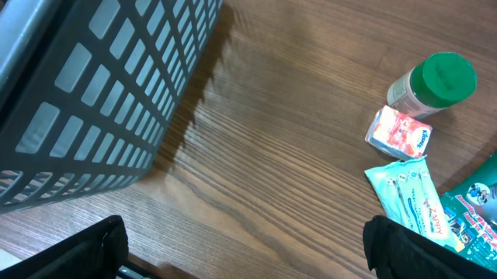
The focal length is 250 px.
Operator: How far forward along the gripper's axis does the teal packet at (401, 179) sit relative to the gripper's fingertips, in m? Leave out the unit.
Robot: 0.203
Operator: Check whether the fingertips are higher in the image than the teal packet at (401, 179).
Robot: no
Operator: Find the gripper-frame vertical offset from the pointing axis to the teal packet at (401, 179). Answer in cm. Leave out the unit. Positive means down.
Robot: +11.9
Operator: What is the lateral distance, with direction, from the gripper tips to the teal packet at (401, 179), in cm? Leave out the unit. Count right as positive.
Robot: +20.1
